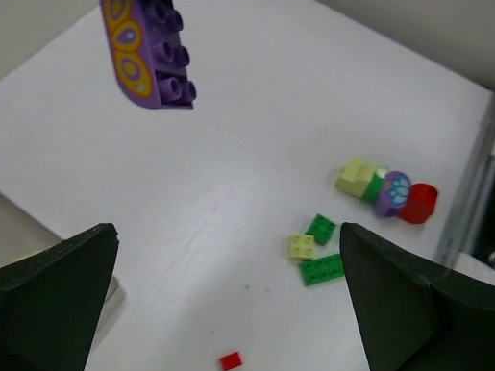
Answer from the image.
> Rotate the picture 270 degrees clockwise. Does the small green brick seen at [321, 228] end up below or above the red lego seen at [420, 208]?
below
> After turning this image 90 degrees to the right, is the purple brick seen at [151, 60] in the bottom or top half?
top
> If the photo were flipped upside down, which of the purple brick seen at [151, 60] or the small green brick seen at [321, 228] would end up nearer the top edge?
the small green brick
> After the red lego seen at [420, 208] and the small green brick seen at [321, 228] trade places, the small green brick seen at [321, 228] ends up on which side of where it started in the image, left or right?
right
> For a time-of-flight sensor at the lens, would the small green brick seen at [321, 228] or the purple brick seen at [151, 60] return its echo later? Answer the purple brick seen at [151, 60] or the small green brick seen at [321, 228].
the small green brick
